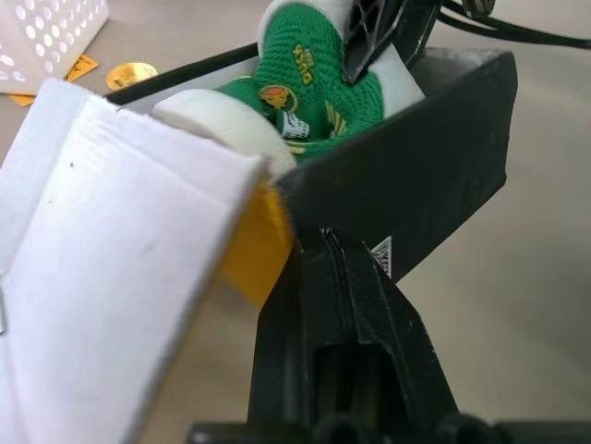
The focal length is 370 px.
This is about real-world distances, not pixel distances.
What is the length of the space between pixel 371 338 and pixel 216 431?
0.090 ft

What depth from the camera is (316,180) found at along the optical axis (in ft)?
0.304

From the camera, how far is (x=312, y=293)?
2.58 inches

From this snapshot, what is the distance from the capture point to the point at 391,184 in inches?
4.45

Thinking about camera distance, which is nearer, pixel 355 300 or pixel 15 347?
pixel 355 300

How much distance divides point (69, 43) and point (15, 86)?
6.1 centimetres

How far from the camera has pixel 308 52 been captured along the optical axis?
147 millimetres

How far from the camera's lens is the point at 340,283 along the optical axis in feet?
0.222

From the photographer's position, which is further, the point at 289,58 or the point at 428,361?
the point at 289,58

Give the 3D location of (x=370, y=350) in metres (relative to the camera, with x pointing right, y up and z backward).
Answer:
(0.012, -0.021, -0.060)

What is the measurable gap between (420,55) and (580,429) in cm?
13.6

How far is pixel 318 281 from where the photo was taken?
0.068 meters

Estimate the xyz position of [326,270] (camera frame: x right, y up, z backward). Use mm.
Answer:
(6, -9, -70)

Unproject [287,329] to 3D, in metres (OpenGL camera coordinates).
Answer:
(-0.001, -0.019, -0.064)

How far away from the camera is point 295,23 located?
0.148 metres

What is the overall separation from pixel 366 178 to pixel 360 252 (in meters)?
0.035

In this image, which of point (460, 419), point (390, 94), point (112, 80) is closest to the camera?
point (460, 419)

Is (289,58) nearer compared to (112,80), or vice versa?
(289,58)

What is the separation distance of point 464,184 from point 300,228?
0.278ft

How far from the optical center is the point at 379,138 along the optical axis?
0.350 ft

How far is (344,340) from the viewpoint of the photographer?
0.059m

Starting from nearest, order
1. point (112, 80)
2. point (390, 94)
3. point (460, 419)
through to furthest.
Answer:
point (460, 419) → point (390, 94) → point (112, 80)
